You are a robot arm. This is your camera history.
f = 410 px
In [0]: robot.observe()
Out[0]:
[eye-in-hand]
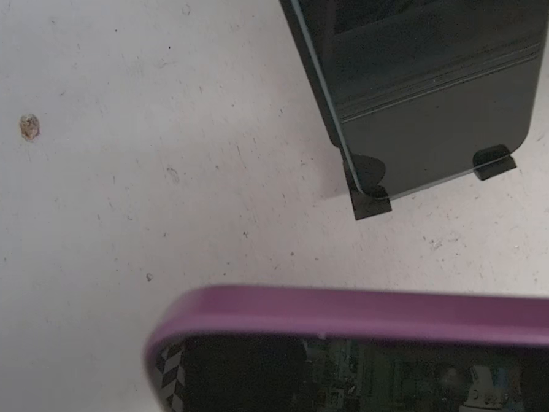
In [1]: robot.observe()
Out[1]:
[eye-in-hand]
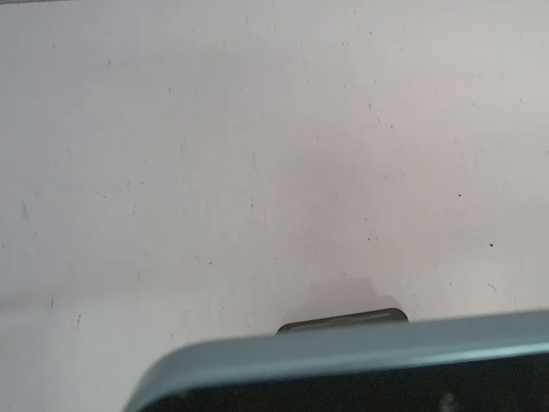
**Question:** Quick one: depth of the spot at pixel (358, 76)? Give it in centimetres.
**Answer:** 26.2 cm

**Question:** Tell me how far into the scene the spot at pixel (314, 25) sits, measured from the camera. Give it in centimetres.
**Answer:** 27.7 cm

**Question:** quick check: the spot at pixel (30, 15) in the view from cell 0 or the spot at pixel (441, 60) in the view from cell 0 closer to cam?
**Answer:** the spot at pixel (441, 60) in the view from cell 0

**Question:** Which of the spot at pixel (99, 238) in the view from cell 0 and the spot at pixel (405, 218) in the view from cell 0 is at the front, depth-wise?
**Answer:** the spot at pixel (405, 218) in the view from cell 0

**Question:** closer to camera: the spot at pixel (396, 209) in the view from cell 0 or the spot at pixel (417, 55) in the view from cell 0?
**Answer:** the spot at pixel (417, 55) in the view from cell 0

